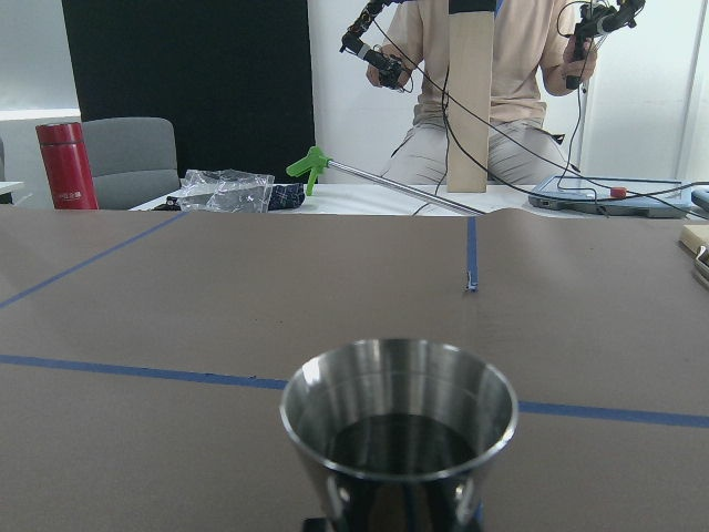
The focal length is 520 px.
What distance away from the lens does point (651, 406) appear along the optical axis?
0.285m

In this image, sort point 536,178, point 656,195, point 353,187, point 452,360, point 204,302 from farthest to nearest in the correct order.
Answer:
point 536,178 > point 353,187 > point 656,195 > point 204,302 > point 452,360

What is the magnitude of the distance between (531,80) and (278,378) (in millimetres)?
1550

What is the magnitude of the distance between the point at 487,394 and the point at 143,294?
418 millimetres

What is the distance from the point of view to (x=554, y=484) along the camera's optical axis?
234 millimetres

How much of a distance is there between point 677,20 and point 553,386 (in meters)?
2.491

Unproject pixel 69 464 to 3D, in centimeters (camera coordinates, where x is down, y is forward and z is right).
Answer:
(10.0, 26.1, -14.5)

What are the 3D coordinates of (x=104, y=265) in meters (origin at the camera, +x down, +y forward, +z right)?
(-0.004, 0.545, -0.265)

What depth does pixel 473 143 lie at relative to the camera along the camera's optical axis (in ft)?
3.936

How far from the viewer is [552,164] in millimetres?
1431

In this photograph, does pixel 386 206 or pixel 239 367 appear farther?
pixel 386 206

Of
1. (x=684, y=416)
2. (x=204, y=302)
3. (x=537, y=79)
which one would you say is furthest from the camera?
(x=537, y=79)

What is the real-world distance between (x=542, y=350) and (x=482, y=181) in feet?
3.064

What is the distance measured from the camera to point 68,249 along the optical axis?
0.600 meters

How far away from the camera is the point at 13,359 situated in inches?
14.35

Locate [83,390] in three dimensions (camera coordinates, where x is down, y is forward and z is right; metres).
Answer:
(0.076, 0.323, -0.170)

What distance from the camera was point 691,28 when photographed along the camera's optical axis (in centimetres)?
215.6

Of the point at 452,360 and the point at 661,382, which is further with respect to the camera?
the point at 661,382

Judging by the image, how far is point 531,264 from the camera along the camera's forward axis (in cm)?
49.4

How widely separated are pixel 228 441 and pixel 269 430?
0.022 m

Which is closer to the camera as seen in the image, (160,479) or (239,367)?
(160,479)

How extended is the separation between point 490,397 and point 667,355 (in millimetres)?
281

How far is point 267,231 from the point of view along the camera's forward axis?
2.093 feet
